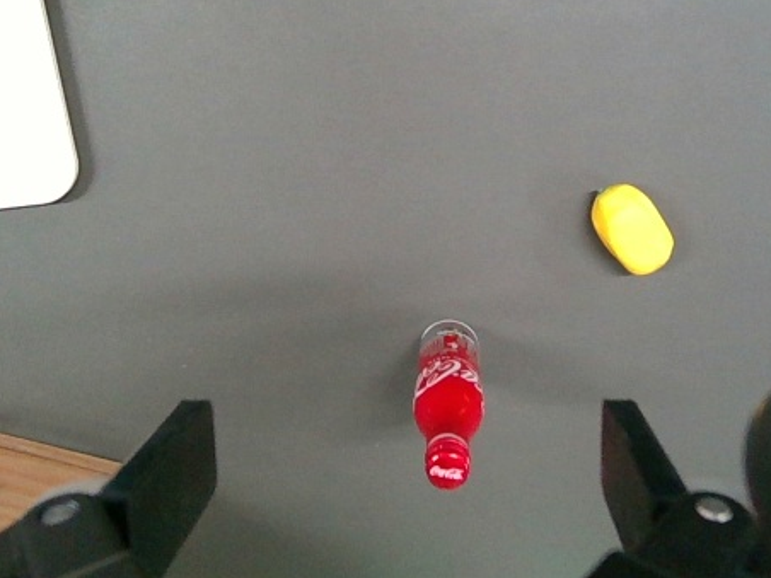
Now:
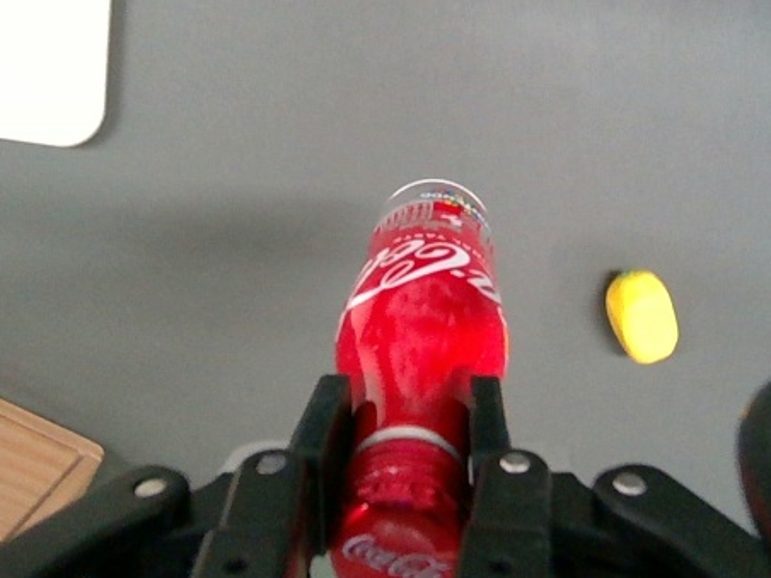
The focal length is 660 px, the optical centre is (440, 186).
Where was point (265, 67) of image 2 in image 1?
[207, 82]
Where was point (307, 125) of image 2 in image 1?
[260, 125]
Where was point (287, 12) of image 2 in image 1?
[214, 26]
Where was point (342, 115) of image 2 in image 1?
[289, 107]
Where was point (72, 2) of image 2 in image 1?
[24, 70]
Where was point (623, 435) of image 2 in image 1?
[649, 351]
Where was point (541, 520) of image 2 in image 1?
on the gripper
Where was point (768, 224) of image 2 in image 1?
[735, 104]
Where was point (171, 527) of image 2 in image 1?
on the gripper
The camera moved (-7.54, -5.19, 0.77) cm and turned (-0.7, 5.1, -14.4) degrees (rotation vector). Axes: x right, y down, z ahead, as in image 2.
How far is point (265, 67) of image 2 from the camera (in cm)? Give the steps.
In image 1: (207, 82)
Lens distortion: small
Without the rotation = (207, 82) rotated by (0.7, -5.1, 14.4) degrees = (175, 6)
Disparity in x = 175 − 265 = -90 px
Pixels from centre = 175 − 440 = -265 px
Depth = (focal length × move right − pixels from centre × move ahead) / disparity = (660 × (-7.54) − (-265) × 0.77) / (-90) = (-4976.4 − (-204.05)) / (-90) = -4772.35 / (-90) = 53.0 cm
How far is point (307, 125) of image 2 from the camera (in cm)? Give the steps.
In image 1: (260, 125)
Lens distortion: small
Without the rotation = (260, 125) rotated by (0.7, -5.1, 14.4) degrees = (218, 64)
Disparity in x = 218 − 307 = -89 px
Pixels from centre = 218 − 440 = -222 px
Depth = (focal length × move right − pixels from centre × move ahead) / disparity = (660 × (-7.54) − (-222) × 0.77) / (-89) = (-4976.4 − (-170.94)) / (-89) = -4805.46 / (-89) = 54.0 cm
